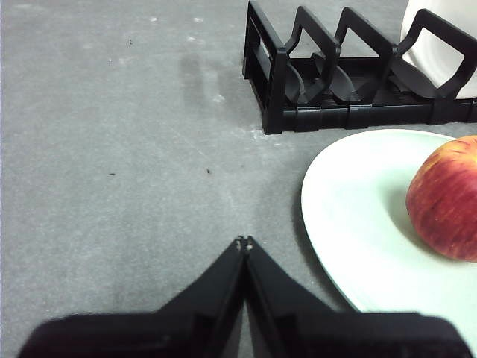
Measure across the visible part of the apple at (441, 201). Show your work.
Real span ≈ 6.5 cm
Endpoints: (441, 146), (441, 253)
Apparent span = 253 − 146 = 107 px
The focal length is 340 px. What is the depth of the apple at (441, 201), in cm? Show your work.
Distance from the camera = focal length × real span ÷ apparent span = 340 × 6.5 ÷ 107 = 20.7 cm
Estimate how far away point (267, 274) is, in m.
0.10
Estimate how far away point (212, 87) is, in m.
0.36
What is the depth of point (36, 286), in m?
0.19
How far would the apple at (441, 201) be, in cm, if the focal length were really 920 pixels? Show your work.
Distance from the camera = focal length × real span ÷ apparent span = 920 × 6.5 ÷ 107 = 55.9 cm
